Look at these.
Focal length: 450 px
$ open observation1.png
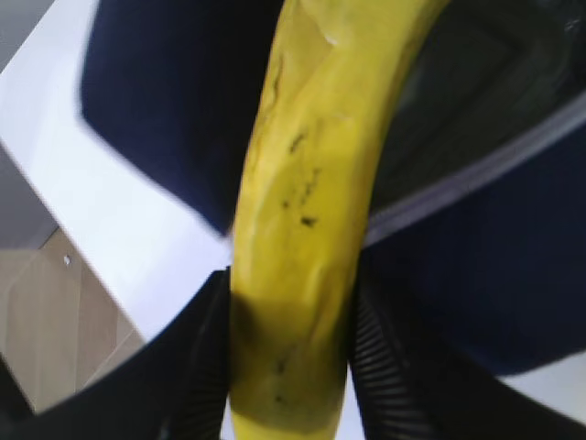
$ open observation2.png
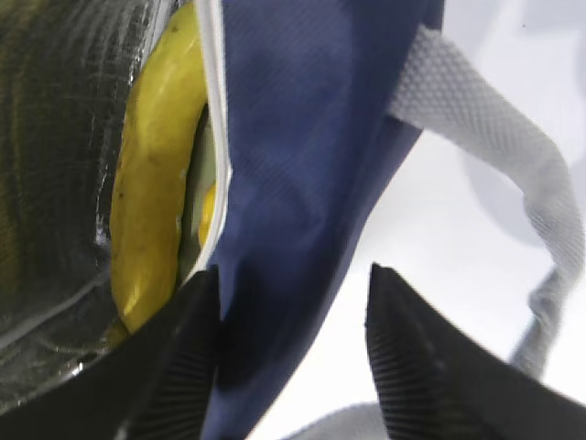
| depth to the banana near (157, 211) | 25 cm |
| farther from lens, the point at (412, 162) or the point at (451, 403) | the point at (412, 162) |
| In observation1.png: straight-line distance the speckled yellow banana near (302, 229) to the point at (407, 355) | 3 cm |
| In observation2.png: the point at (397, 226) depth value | 26 cm |
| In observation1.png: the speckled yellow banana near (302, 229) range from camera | 10 cm |
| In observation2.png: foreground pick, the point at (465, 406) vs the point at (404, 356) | the point at (465, 406) |
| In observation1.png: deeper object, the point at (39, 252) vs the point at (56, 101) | the point at (39, 252) |
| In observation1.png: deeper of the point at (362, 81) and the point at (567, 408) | the point at (567, 408) |
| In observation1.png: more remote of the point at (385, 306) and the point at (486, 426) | the point at (385, 306) |
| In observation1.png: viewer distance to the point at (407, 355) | 8 cm |
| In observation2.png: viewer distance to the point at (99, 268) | 31 cm |
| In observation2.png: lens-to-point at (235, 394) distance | 11 cm |
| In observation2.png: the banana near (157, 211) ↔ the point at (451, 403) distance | 21 cm |
